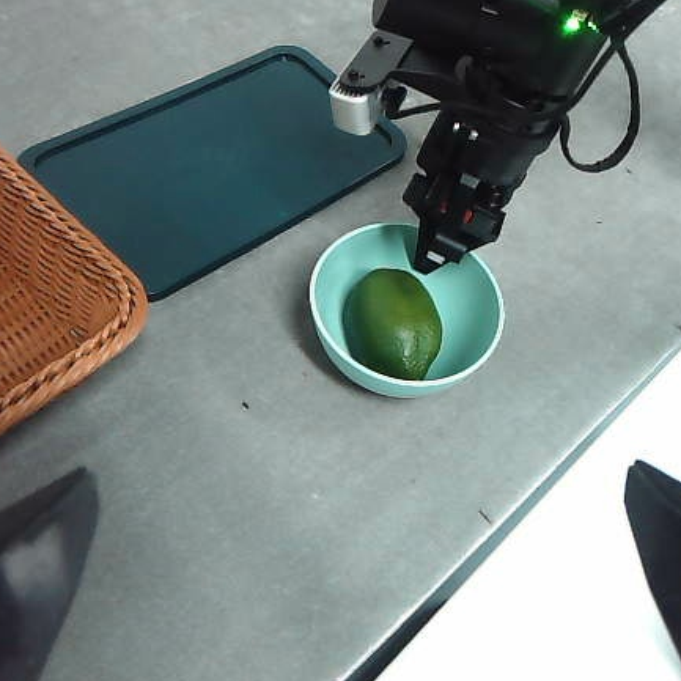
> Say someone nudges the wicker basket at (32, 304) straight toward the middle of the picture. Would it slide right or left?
Right.
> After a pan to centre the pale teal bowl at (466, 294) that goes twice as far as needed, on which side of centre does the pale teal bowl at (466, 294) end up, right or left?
Left.
